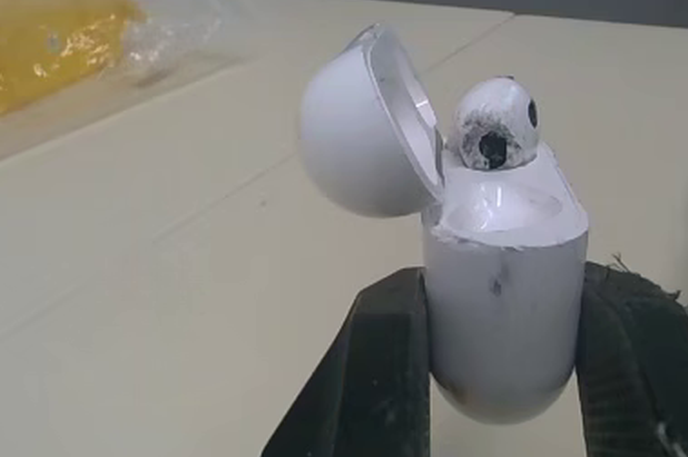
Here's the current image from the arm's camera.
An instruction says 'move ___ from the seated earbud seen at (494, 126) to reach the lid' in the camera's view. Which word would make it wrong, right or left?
right
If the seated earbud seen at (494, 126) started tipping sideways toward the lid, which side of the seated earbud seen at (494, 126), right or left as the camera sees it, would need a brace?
left
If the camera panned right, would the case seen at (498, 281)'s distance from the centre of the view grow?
no
